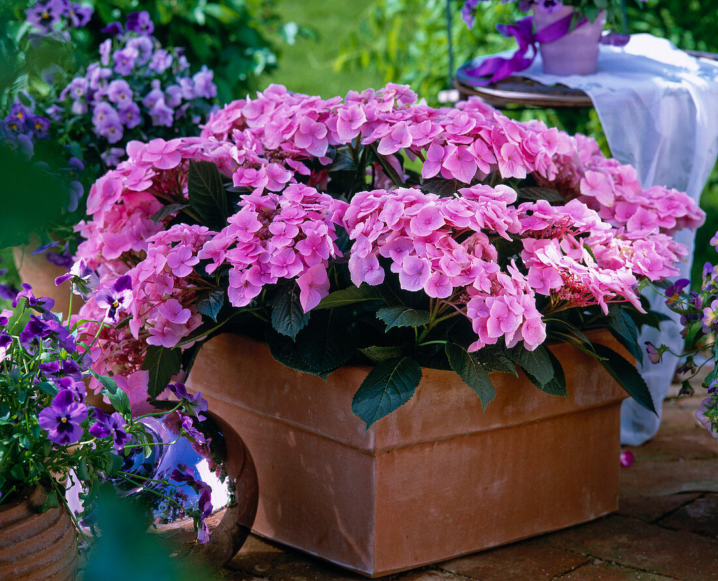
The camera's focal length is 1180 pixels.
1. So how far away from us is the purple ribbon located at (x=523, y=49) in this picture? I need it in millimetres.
1860mm.
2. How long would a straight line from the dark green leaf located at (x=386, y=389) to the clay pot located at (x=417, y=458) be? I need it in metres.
0.126m.
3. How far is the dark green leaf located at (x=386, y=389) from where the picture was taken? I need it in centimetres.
130.3cm.
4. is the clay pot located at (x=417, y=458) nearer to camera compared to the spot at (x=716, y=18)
Yes.
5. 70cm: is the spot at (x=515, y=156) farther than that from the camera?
Yes.
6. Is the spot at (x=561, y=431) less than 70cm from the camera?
No.
